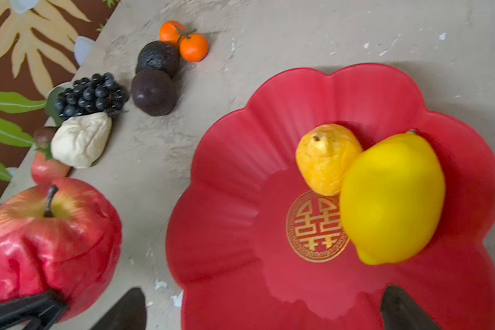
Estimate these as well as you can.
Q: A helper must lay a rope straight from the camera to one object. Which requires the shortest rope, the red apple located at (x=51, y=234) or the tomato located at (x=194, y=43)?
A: The red apple.
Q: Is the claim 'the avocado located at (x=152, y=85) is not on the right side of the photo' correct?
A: Yes.
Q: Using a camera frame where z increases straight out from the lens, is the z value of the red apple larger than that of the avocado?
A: No.
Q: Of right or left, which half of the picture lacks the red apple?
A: Right.
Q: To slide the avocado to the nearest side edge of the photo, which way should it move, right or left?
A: Left.
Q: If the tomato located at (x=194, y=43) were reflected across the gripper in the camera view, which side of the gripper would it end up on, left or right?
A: Right.
